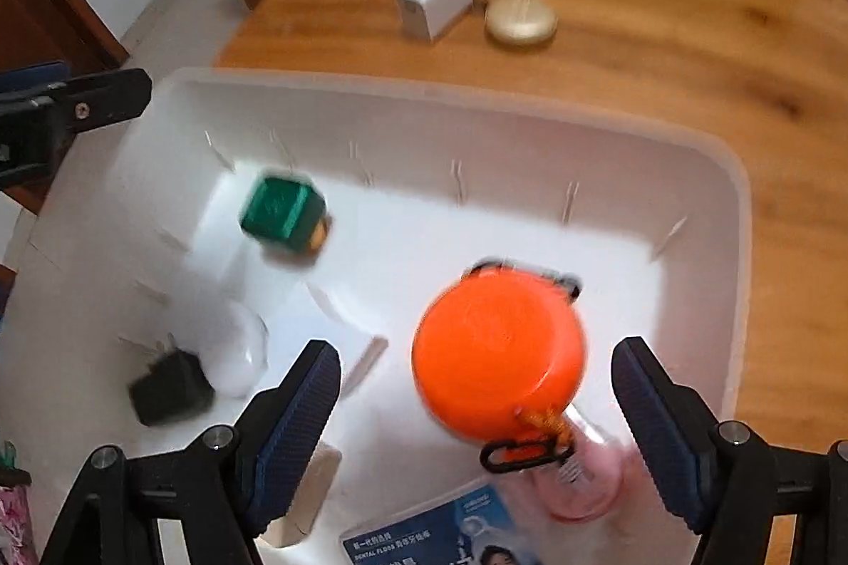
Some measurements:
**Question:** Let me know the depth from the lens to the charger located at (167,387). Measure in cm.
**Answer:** 19

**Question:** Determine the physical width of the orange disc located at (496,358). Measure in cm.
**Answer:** 7

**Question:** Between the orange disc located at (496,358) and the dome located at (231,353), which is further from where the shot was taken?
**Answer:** dome

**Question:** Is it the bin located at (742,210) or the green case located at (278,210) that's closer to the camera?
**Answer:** bin

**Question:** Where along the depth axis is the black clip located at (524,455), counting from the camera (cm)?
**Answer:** 15

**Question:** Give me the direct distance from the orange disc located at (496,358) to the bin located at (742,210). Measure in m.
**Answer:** 0.11

